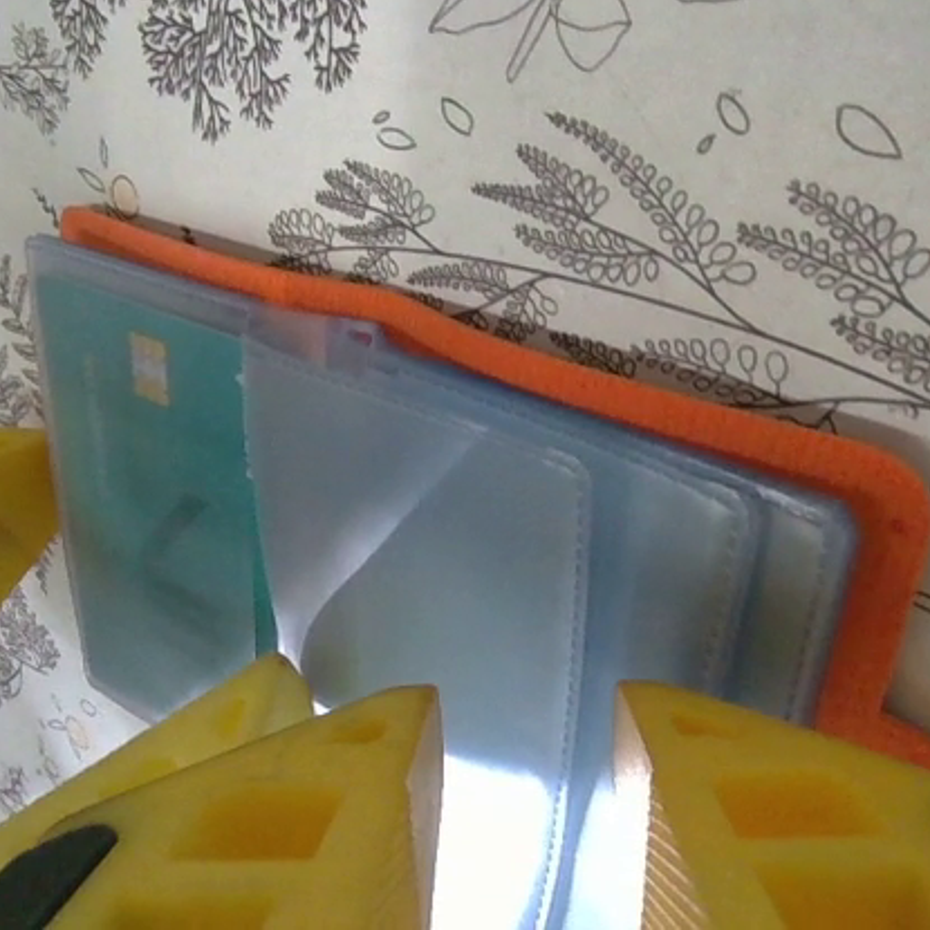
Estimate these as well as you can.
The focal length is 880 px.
Tell me: is the teal credit card at x=162, y=460 closer to or farther from the camera than the orange card holder at x=868, y=505?
farther

To bring the orange card holder at x=868, y=505 to the teal credit card at x=162, y=460, is the motion to the right or to the left in the image?
left

